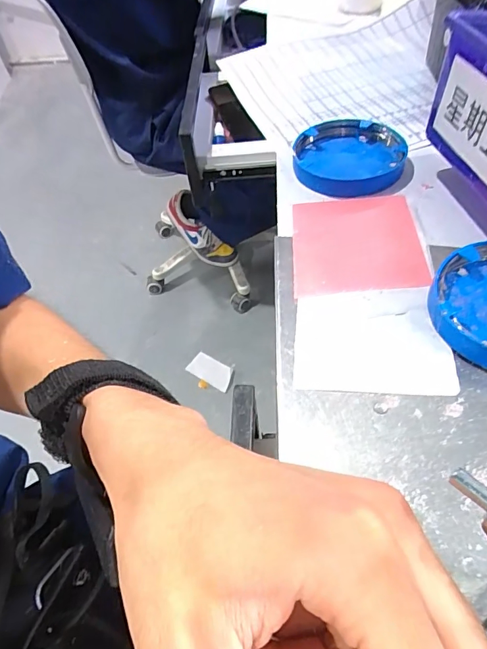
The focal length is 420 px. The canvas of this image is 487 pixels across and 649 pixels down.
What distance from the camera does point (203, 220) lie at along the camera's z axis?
120.9 cm

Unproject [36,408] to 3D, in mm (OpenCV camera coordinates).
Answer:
(-83, 34, 167)

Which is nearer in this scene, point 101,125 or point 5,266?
point 5,266

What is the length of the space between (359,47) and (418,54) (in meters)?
0.058

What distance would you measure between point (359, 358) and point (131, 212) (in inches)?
66.66

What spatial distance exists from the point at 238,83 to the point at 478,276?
0.311 meters

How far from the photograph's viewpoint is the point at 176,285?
1485mm

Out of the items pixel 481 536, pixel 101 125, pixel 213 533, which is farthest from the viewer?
pixel 101 125

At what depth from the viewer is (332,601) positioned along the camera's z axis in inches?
3.46

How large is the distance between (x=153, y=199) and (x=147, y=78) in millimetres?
752

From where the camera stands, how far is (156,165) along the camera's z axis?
1030mm

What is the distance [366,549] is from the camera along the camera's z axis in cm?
8.9

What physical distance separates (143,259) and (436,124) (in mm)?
1493

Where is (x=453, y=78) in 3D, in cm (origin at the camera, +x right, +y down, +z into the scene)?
(12.0, -14.0, 24.7)

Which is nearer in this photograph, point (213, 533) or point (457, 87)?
point (213, 533)

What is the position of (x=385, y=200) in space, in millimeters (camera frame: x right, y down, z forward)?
(95, -82, 282)

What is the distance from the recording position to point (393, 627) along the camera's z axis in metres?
0.083

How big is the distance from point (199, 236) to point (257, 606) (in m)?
1.233

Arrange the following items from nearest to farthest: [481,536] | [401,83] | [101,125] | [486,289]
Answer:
[481,536] → [486,289] → [401,83] → [101,125]

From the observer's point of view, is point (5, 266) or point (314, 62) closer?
point (5, 266)

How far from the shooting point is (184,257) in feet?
4.579

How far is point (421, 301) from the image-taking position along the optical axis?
0.720ft

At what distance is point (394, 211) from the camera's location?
0.272 m
